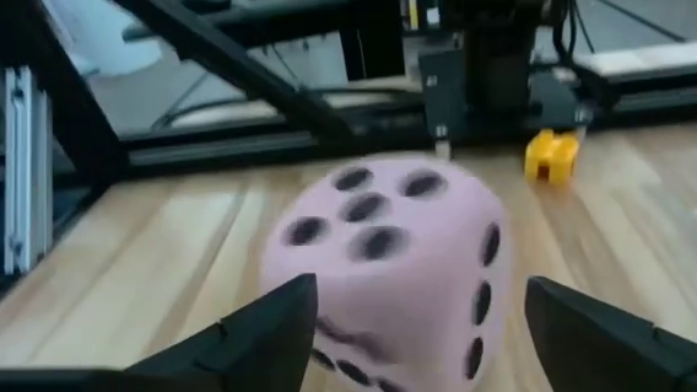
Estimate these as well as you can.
[request] Not the length, the width: how wide is the small yellow block located at (552, 148)? Roughly is fine. Tell me briefly.
[reply] About 3 cm.
[request] In three-dimensional space, how far apart are the pink die located at (394, 227) and the small yellow block located at (552, 148)? Roughly is fine. Tell me briefly.
[reply] They're about 20 cm apart.
[request] Which is at a greater distance from the camera, the pink die located at (394, 227) or the small yellow block located at (552, 148)? Tell me briefly.
[reply] I think the small yellow block.
